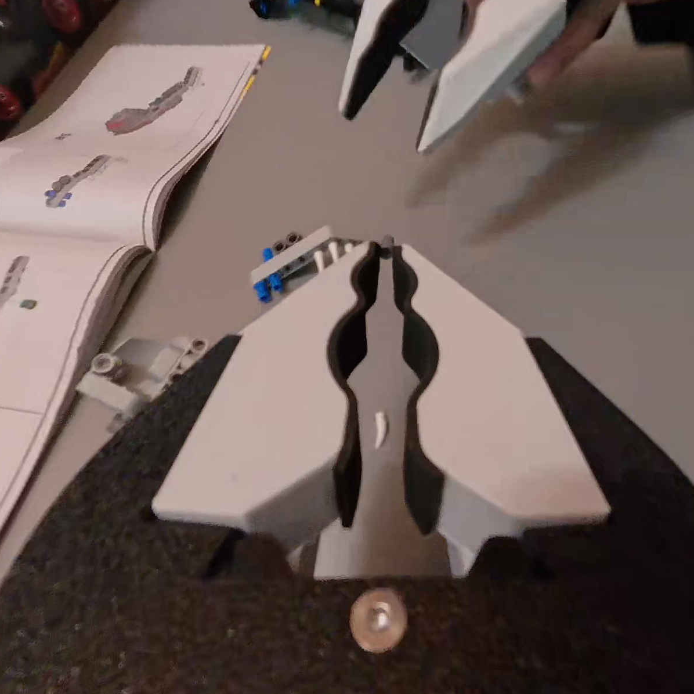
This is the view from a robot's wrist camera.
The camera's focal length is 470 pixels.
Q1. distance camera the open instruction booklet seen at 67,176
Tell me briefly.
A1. About 258mm from the camera.

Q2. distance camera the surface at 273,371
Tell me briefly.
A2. About 90mm from the camera.

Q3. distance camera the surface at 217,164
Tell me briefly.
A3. About 273mm from the camera.

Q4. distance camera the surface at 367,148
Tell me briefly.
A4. About 261mm from the camera.

